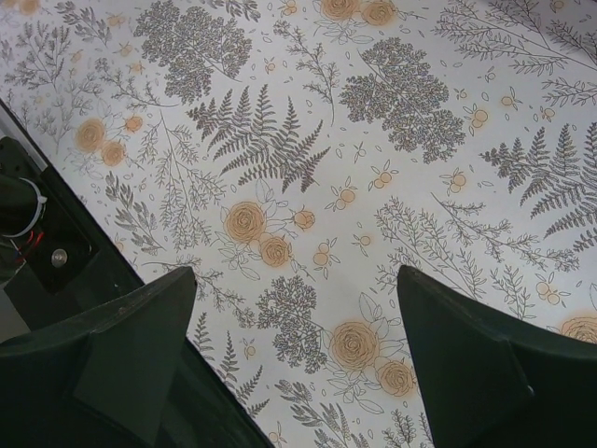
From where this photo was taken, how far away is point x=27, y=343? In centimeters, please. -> About 7.2 cm.
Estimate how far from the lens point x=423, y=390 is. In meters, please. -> About 0.120 m.
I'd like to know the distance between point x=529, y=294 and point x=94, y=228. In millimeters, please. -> About 414 mm.
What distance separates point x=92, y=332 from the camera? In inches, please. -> About 3.1 in.
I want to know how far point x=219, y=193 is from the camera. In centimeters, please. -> About 35.7 cm.
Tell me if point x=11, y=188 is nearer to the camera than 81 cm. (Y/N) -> Y.
